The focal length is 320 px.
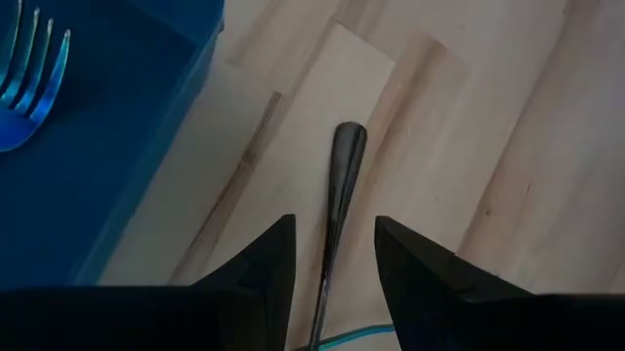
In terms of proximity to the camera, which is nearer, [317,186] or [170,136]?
[170,136]

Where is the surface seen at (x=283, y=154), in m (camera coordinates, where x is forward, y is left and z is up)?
(0.170, 0.017, 0.013)

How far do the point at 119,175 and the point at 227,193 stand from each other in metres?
0.051

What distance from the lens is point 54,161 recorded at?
0.473 feet

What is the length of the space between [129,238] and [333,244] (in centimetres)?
10.4

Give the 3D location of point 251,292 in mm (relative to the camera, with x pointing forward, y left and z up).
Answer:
(57, 11, -21)

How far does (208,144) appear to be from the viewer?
6.33 inches

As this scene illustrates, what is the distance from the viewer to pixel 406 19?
0.184 meters

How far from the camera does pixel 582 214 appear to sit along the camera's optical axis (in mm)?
226

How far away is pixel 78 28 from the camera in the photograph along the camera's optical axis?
0.144m

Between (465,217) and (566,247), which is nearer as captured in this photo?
(465,217)

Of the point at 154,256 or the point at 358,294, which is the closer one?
the point at 154,256

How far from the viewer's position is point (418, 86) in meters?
0.188

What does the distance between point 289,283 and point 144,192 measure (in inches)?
3.93

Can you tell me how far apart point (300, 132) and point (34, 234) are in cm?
13.4

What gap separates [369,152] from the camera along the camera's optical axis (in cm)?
18.3

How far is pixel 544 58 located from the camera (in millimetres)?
210
